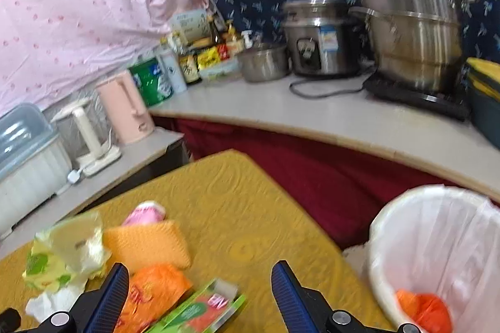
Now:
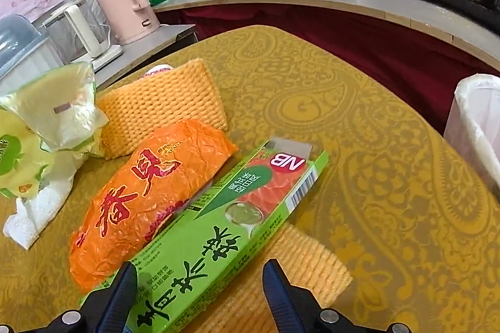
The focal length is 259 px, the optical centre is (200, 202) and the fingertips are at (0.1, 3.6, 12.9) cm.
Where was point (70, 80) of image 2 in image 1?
[86, 222]
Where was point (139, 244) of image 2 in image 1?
out of view
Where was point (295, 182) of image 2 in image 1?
[219, 315]
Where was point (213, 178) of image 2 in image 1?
[173, 306]
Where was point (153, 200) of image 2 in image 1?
[139, 317]
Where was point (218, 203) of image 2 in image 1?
[175, 323]
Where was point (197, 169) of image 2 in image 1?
[164, 300]
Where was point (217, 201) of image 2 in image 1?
[174, 321]
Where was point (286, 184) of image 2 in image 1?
[213, 316]
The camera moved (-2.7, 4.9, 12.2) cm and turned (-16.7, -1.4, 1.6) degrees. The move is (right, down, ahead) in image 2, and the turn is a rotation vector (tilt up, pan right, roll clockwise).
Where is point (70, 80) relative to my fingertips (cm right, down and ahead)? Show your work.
In image 1: (86, 222)
Lens distortion: too large to triangulate
Depth: about 18.5 cm
Right of the camera: about -11.2 cm
Down from the camera: about -10.6 cm
From the fingertips = (right, down, depth) - fingertips = (-11.2, -10.6, 18.5) - (0.1, 3.6, 12.9) = (-11.3, -14.2, 5.6) cm
If I closed now, would that point be between the fingertips? no
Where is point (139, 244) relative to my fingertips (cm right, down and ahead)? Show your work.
In image 1: out of view, so can't triangulate
Depth: about 15.1 cm
Right of the camera = (x - centre x) * depth / focal length = (139 - 200) * 15.1 / 259 = -3.6 cm
Down from the camera = (y - centre y) * depth / focal length = (244 - 202) * 15.1 / 259 = 2.4 cm
From the fingertips = (right, down, depth) - fingertips = (-3.6, 2.4, 15.1) - (0.1, 3.6, 12.9) = (-3.7, -1.2, 2.2) cm
If I closed now, would that point be between the fingertips? no
